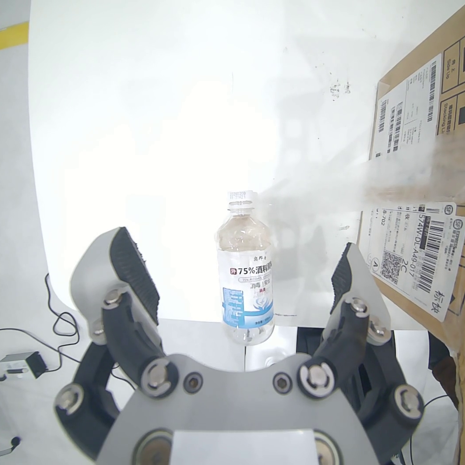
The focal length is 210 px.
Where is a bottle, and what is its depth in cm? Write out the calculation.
Pixel: (242, 239)
Endpoints: (241, 191), (248, 345)
Size in the image = √((248 − 241)² + (345 − 191)²) = 154 px
Real size ≈ 17.1 cm
Distance from the camera = focal length × real size ÷ size in the image = 210 × 17.1 ÷ 154 = 23.3 cm
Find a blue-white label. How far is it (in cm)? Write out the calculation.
Pixel: (245, 273)
Endpoints: (244, 251), (247, 328)
Size in the image = √((247 − 244)² + (328 − 251)²) = 77 px
Real size ≈ 8.4 cm
Distance from the camera = focal length × real size ÷ size in the image = 210 × 8.4 ÷ 77 = 22.9 cm
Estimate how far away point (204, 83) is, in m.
0.25
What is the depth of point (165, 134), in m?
0.26
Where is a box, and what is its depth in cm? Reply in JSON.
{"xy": [454, 105], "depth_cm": 12.9}
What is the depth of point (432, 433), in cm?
107.0
